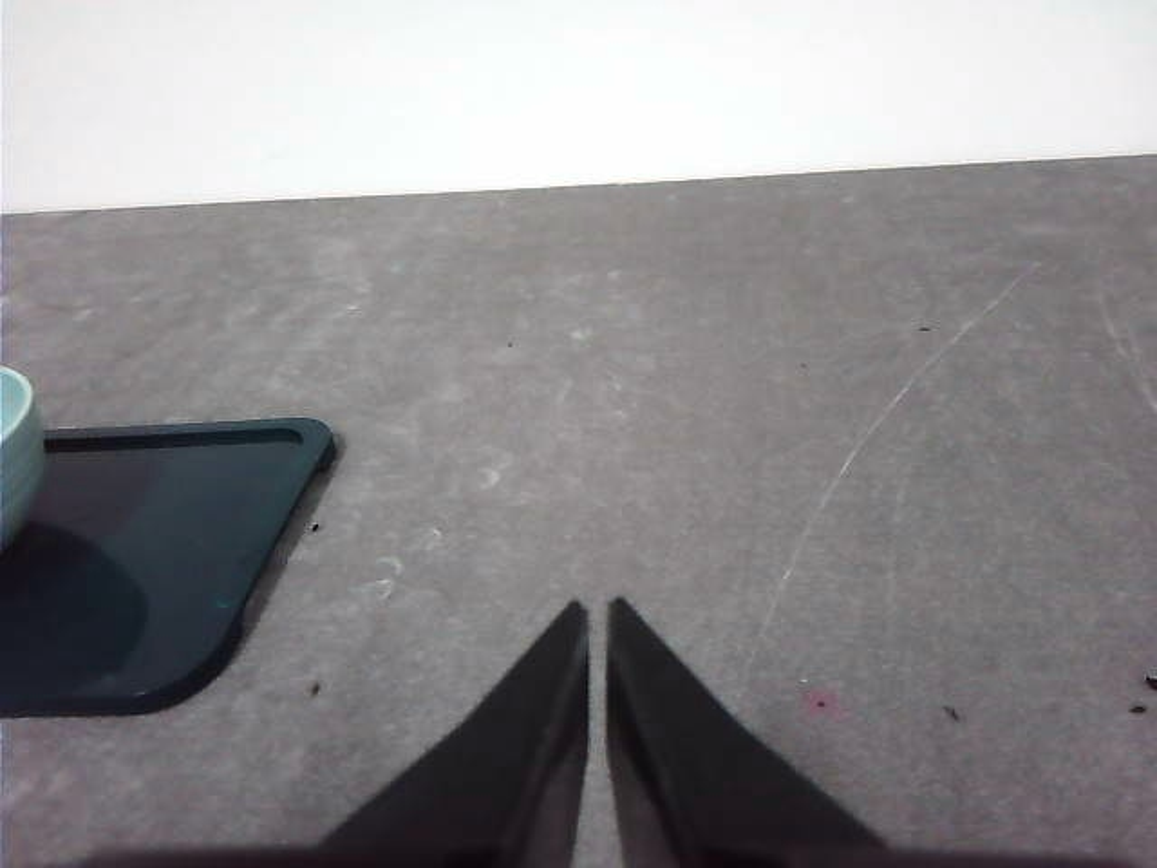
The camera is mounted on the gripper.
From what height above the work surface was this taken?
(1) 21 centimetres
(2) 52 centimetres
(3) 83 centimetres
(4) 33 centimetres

1

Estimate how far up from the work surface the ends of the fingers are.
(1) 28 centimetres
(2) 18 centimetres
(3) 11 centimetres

3

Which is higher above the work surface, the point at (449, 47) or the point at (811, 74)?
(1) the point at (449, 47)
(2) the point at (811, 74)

1

